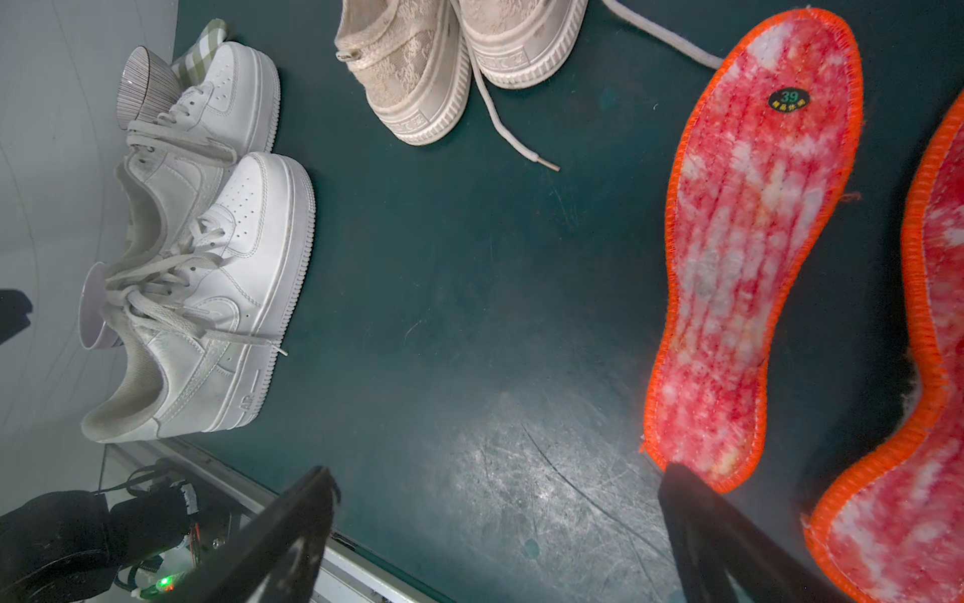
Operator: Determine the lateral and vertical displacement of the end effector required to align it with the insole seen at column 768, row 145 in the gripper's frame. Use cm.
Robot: Roughly 14.8 centimeters to the right and 7.6 centimeters up.
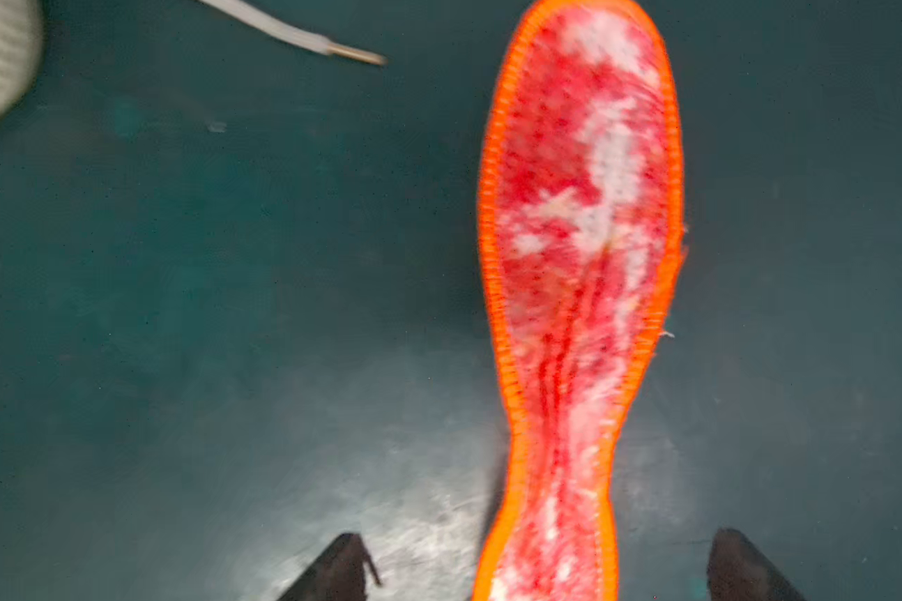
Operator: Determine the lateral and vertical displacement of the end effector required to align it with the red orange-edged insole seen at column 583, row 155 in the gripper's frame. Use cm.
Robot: Roughly 2.3 centimeters to the right and 5.6 centimeters up.
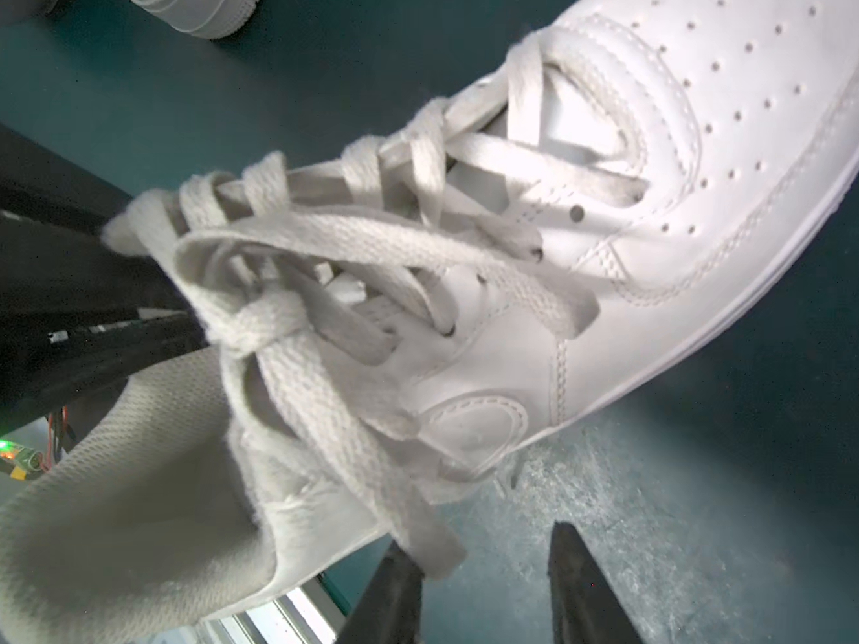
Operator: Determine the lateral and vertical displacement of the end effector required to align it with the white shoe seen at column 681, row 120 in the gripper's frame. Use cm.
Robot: Roughly 5.1 centimeters to the right and 7.9 centimeters up.
